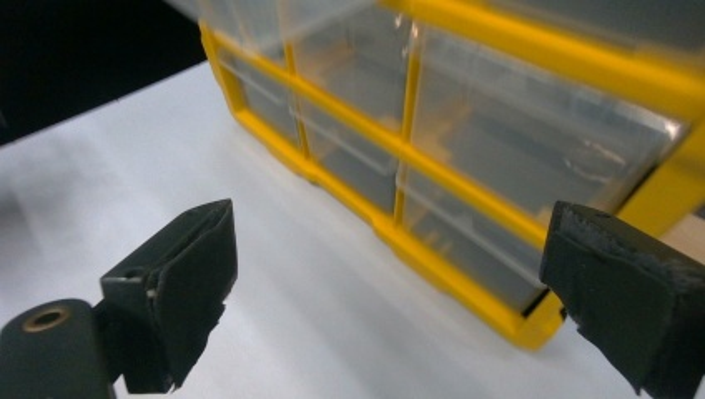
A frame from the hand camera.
What depth would a depth sensor at the camera report for the point at (225, 280)? Report lengths in millimetres. Just the number.
=> 85
Is the point at (308, 39) less than 500 mm away from where the picture was taken?
=> Yes
I'd like the distance from the camera to the bottom drawers at (464, 216). Report lengths in millimetres. Just the number.
=> 225
please estimate depth for the point at (589, 132)
Report lengths in millimetres. Just the number.
=> 148
Work out how far the bottom drawers at (464, 216) is from the point at (125, 160). Report lengths in millimetres. Just the number.
=> 389
the point at (534, 39) or the point at (458, 110) nearer to camera
=> point at (534, 39)
How far does the camera sit from the point at (401, 374)? Report lengths in millimetres. Just the number.
=> 261
How far into the scene is the point at (125, 160), counting from the camera? Report lengths in millimetres. Just the number.
=> 418
